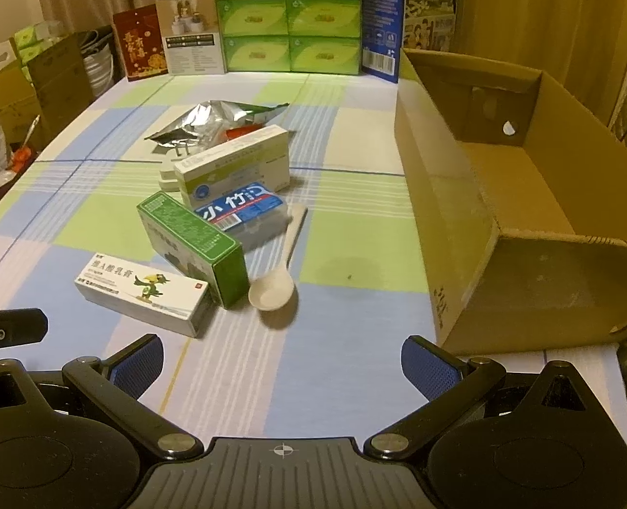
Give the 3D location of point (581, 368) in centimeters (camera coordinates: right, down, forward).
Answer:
(24.1, 10.0, 24.8)

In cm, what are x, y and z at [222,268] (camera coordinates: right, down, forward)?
(-6.8, 1.1, 26.8)

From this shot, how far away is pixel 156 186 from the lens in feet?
1.379

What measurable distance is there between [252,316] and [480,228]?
0.618 ft

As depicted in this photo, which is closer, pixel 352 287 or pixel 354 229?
pixel 352 287

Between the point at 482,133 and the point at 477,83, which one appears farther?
the point at 482,133

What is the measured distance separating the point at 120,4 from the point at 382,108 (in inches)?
59.45

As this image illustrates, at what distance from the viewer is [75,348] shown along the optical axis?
262 millimetres

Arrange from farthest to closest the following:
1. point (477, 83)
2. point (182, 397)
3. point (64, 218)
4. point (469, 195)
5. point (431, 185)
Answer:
point (477, 83), point (64, 218), point (431, 185), point (182, 397), point (469, 195)

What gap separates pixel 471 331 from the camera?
0.239 metres

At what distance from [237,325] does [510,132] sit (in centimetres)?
46.4

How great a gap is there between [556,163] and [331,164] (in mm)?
307

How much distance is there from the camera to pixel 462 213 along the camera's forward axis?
0.225 metres

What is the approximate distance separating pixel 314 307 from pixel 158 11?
0.664 metres

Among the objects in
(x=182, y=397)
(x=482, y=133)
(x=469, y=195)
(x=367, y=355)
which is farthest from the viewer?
(x=482, y=133)

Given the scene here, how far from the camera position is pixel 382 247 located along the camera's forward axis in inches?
13.73

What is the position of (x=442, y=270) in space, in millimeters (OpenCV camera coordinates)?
(99, 12, 268)

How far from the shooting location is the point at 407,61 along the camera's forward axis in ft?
1.195

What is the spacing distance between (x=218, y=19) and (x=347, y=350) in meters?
0.639

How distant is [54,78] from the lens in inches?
38.45

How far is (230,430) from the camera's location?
0.227 meters

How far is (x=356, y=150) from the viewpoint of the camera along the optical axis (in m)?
0.464

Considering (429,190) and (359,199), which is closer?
(429,190)
